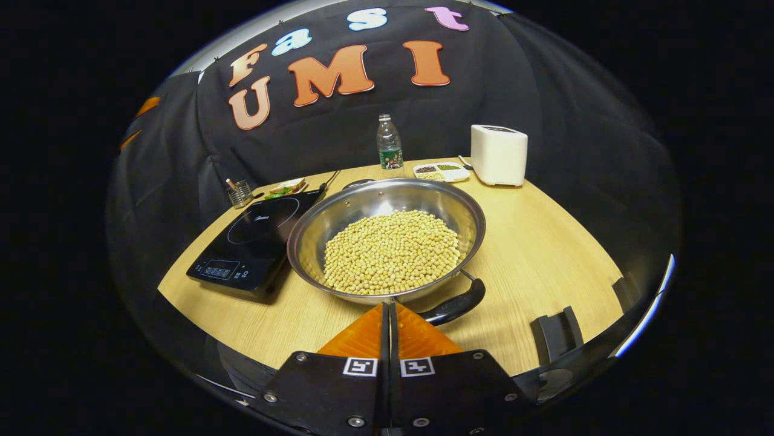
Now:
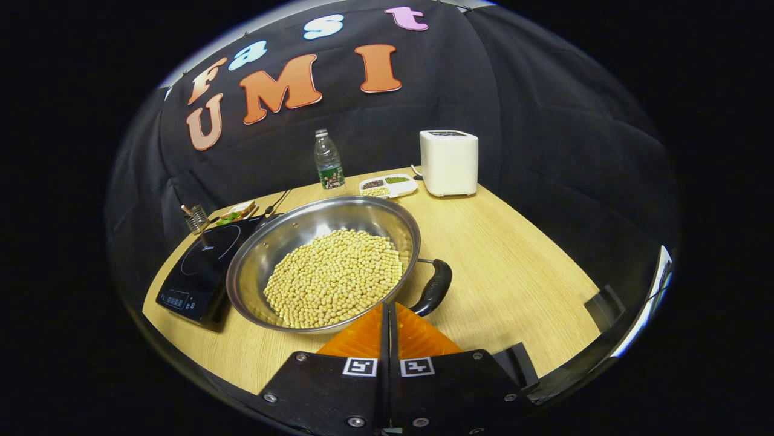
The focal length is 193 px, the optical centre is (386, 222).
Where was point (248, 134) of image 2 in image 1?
[298, 116]
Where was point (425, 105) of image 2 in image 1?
[472, 100]
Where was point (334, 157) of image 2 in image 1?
[395, 141]
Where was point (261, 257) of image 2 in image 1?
[324, 227]
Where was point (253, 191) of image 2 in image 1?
[299, 171]
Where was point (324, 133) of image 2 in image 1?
[387, 118]
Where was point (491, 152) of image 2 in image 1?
[532, 149]
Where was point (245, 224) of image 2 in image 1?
[303, 196]
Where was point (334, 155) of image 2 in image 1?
[395, 139]
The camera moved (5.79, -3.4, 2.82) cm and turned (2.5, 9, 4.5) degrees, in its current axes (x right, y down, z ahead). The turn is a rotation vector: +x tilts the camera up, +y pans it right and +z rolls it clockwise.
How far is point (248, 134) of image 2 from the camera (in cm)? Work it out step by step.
In image 1: (298, 116)
Lens distortion: too large to triangulate
Estimated depth ≈ 56.4 cm
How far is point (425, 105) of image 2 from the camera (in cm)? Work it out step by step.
In image 1: (472, 100)
Lens distortion: too large to triangulate
Estimated depth ≈ 62.8 cm
